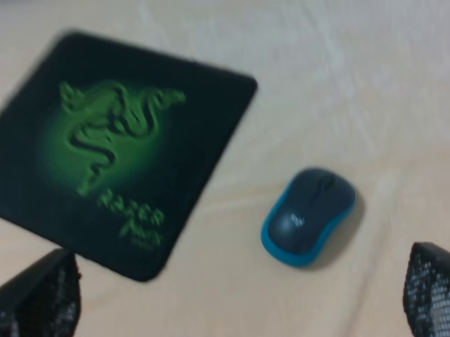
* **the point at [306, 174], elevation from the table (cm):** 3
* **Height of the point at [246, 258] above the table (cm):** 0
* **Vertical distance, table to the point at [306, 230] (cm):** 4
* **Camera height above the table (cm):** 37
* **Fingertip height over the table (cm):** 25
